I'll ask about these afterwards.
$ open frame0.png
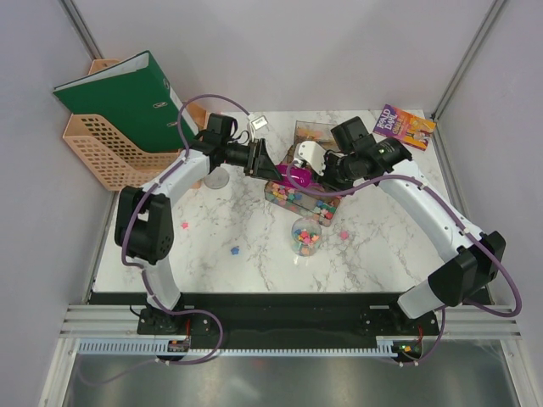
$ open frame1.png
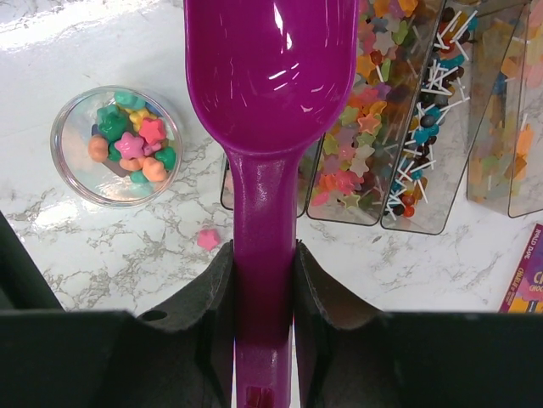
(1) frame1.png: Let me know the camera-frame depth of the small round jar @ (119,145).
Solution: About 280 mm from the camera.
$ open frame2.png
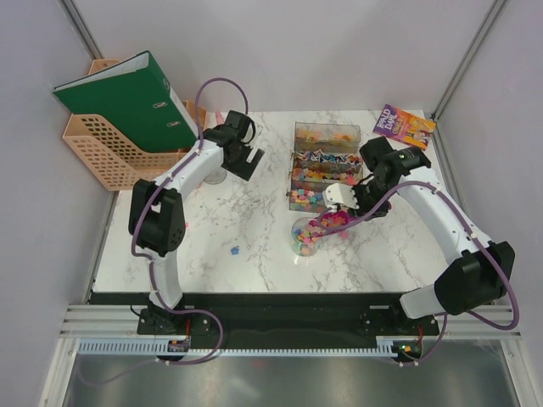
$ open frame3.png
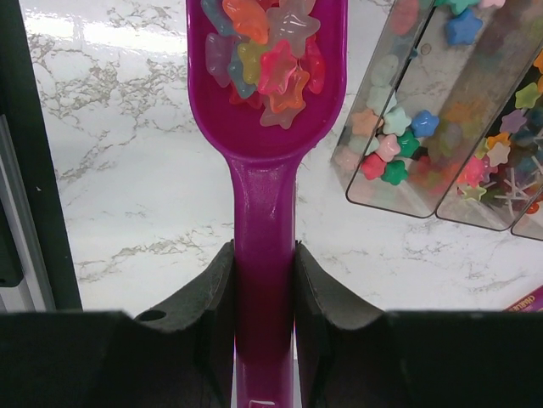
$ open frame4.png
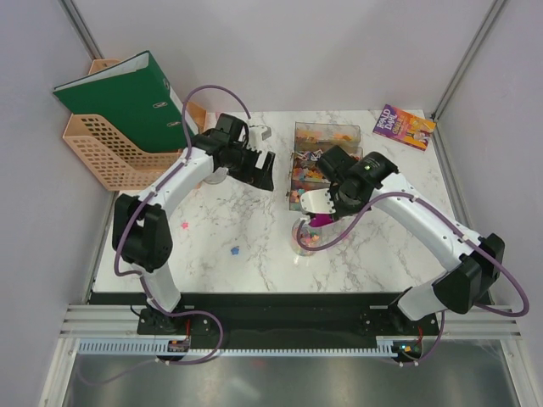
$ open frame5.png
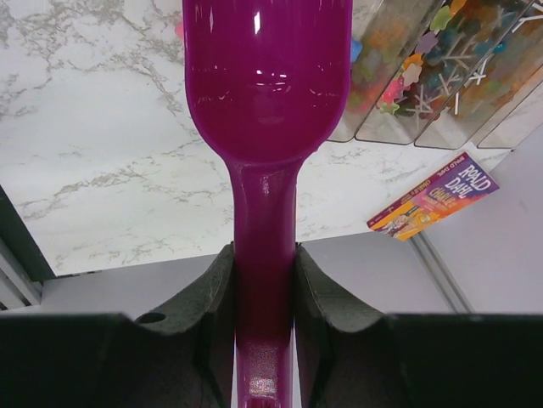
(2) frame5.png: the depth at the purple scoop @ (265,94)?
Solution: About 106 mm from the camera.
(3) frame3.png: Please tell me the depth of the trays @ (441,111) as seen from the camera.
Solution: Somewhere near 281 mm.
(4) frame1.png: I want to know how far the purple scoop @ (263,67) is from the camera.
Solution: Approximately 109 mm.
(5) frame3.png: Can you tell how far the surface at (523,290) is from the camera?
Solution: It's 431 mm away.
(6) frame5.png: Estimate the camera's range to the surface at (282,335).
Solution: About 126 mm from the camera.
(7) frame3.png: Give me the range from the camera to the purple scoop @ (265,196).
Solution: Its depth is about 115 mm.
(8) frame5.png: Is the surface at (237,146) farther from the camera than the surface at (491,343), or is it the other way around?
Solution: the surface at (237,146)
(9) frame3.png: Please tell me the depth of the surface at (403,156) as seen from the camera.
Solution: It's 300 mm away.
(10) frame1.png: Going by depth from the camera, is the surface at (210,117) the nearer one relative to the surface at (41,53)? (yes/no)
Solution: yes
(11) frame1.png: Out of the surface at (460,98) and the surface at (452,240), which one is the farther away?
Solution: I'd go with the surface at (452,240).
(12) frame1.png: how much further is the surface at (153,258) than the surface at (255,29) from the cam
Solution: Something like 250 mm.
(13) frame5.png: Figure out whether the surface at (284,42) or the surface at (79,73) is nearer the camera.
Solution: I'd say the surface at (284,42).
